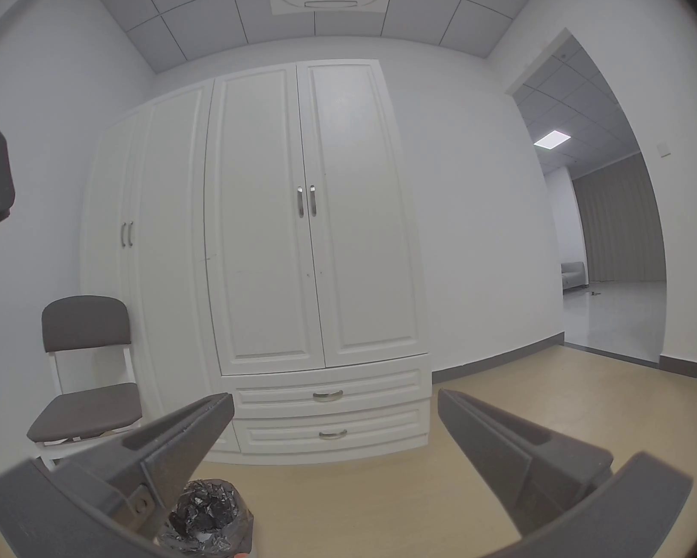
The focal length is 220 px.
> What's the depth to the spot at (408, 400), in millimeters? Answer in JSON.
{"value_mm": 775}
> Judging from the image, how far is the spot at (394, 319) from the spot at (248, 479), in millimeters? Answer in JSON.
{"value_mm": 874}
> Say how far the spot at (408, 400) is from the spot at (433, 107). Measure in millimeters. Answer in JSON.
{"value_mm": 1933}
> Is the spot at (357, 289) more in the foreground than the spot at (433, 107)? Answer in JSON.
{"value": true}
